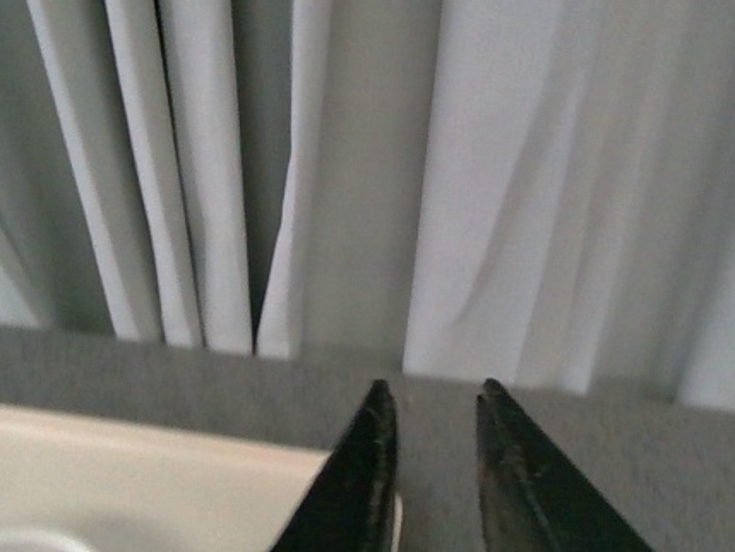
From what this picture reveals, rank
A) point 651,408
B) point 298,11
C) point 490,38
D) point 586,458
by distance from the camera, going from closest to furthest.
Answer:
point 490,38
point 298,11
point 586,458
point 651,408

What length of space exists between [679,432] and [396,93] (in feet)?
0.93

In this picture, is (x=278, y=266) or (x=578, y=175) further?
(x=278, y=266)

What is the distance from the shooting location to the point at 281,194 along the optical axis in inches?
16.72

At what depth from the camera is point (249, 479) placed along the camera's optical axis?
40.8 cm

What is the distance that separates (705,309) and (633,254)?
2.64 inches

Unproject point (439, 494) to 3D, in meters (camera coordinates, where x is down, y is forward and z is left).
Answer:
(0.127, 0.402, -0.042)

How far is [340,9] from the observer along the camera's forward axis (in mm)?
345

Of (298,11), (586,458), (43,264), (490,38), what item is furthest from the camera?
(43,264)

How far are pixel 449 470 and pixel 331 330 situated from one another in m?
0.13

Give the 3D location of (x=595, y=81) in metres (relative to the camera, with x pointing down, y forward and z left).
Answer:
(-0.092, 0.318, -0.108)

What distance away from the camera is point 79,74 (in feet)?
1.25

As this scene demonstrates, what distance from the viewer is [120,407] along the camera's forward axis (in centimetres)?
45.9

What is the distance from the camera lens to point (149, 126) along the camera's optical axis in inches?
15.40

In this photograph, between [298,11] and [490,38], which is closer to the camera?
[490,38]

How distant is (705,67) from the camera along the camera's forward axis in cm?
33.5

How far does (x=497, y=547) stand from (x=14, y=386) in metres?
0.47

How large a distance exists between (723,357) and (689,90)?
180mm

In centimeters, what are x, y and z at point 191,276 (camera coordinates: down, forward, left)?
(0.0, 47.0, 12.1)

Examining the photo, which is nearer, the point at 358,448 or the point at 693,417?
the point at 358,448

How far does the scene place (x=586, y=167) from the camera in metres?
0.35

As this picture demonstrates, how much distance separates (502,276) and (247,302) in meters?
0.18

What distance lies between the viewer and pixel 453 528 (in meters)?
0.38
